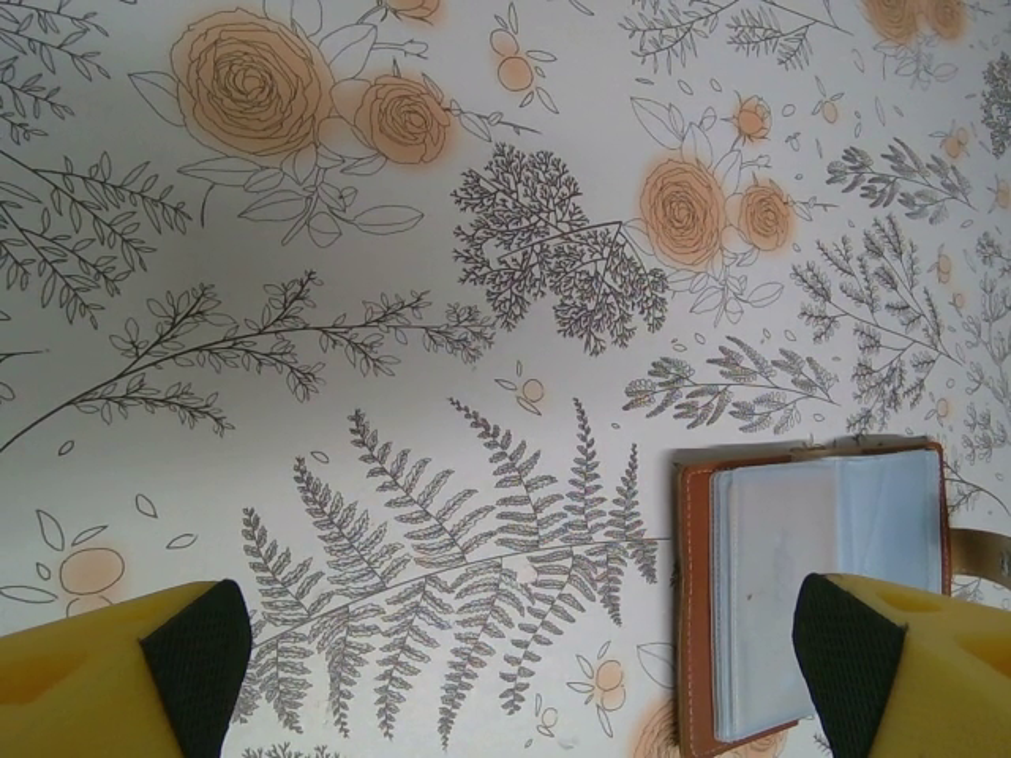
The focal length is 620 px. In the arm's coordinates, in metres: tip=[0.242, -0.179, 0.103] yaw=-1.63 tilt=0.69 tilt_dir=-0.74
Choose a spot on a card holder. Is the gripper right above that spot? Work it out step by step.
Card holder: at (768, 592)
Spot straight below the gripper: (375, 521)
Offset right in the picture ≈ 0.141 m
Offset up in the picture ≈ -0.036 m
Picture right, in the arm's axes = (cos(yaw), sin(yaw)) = (cos(-1.63), sin(-1.63)) = (-0.059, -0.998)
Picture up, in the arm's axes = (-sin(yaw), cos(yaw)) = (0.998, -0.059)
Move = offset right × picture right + offset up × picture up = 0.141 × (-0.059, -0.998) + (-0.036) × (0.998, -0.059) = (-0.044, -0.139) m
New position = tip + move = (0.242, -0.179) + (-0.044, -0.139) = (0.198, -0.318) m
Distance to move = √((-0.044)² + (-0.139)²) = 0.146 m
Lined up (within 0.02 m)? 0.146 ≥ 0.02, so no
